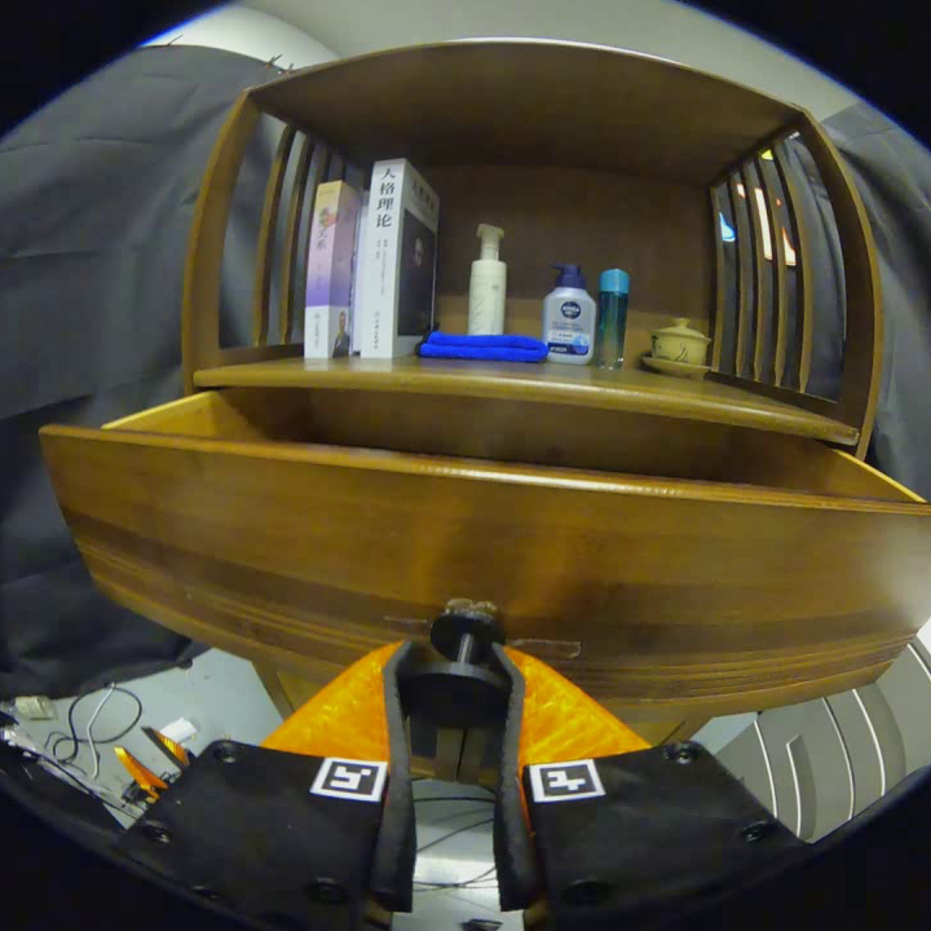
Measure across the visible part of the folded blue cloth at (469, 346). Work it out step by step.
Actual size ≈ 13.4 cm
Edges: (421, 344), (549, 350)
Apparent size = √((549 − 421)² + (350 − 344)²) = 128 px
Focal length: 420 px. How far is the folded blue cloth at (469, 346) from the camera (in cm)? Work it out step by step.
Distance = focal length × actual size ÷ apparent size = 420 × 13.4 ÷ 128 = 44.0 cm
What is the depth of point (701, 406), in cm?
24.3
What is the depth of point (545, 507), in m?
0.129
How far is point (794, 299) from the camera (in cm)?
29.5
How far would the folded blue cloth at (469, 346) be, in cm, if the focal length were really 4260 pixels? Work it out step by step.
Distance = focal length × actual size ÷ apparent size = 4260 × 13.4 ÷ 128 = 446.0 cm
